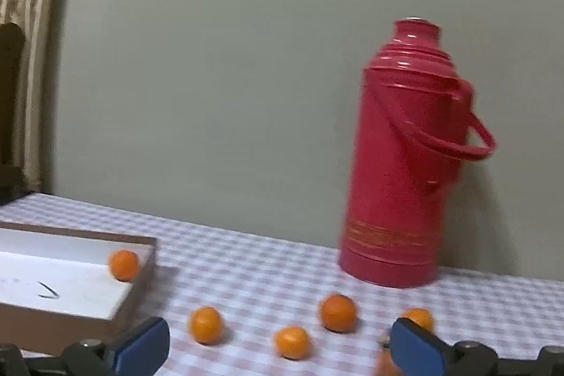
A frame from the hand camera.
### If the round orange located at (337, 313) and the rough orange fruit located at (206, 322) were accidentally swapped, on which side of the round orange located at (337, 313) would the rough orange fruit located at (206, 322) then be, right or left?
right

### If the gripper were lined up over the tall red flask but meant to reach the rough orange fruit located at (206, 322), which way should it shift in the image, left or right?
left

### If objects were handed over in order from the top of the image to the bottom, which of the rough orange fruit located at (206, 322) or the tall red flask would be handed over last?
the rough orange fruit

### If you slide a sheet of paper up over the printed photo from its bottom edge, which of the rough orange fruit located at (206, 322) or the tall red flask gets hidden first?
the rough orange fruit

